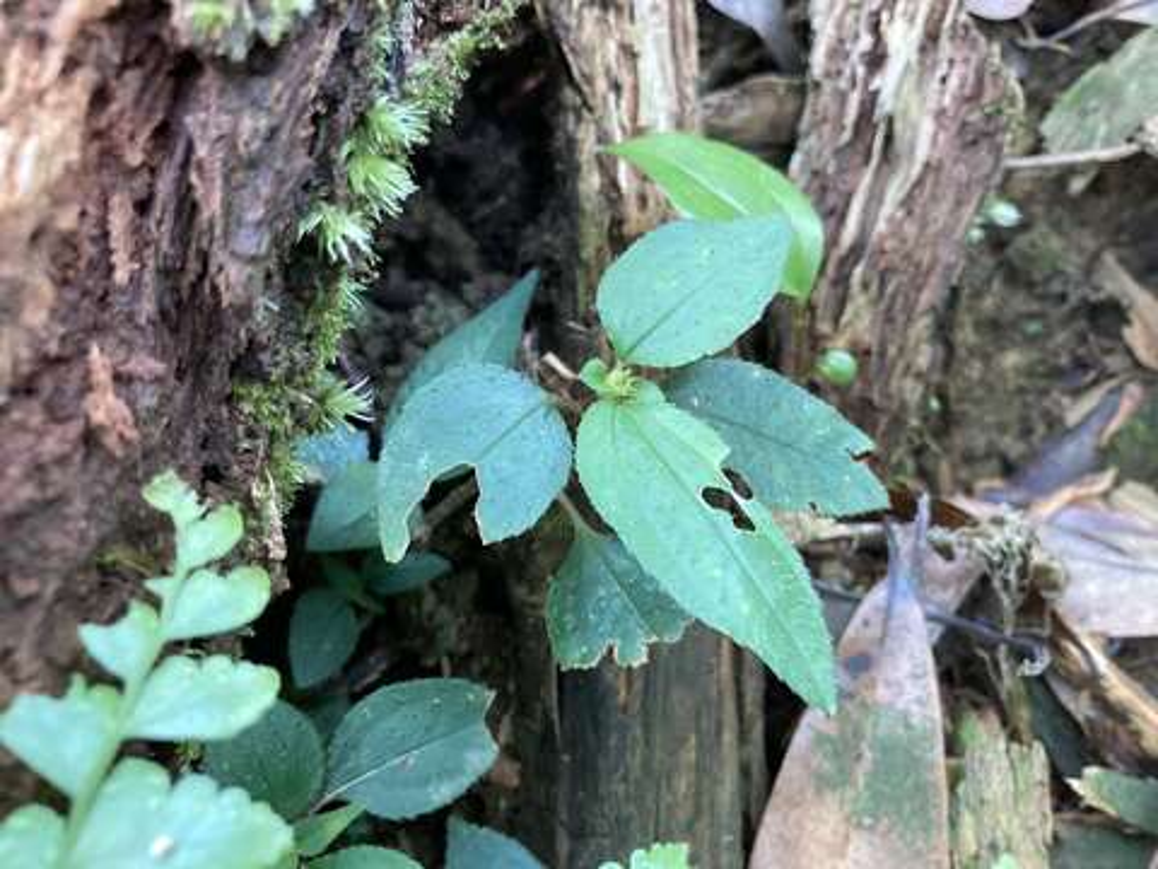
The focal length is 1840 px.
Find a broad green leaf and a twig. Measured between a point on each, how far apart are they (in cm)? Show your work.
Broad green leaf: at (700, 537), depth ~ 25.8 cm
Twig: at (954, 623), depth ~ 34.1 cm
Difference in the image plane ~ 5.7 cm
Depth difference = 34.1 - 25.8 = 8.3 cm
Distance = sqrt(difference in the image plane**2 + depth difference**2) = sqrt(5.7**2 + 8.3**2) = 10.1 cm
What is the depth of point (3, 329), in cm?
23.0
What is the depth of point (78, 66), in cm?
23.5
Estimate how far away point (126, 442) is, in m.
0.240
